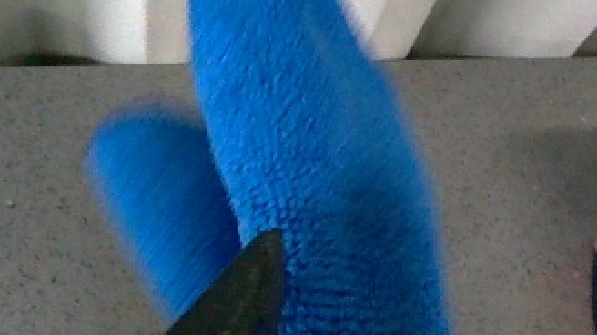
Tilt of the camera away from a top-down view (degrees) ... 31
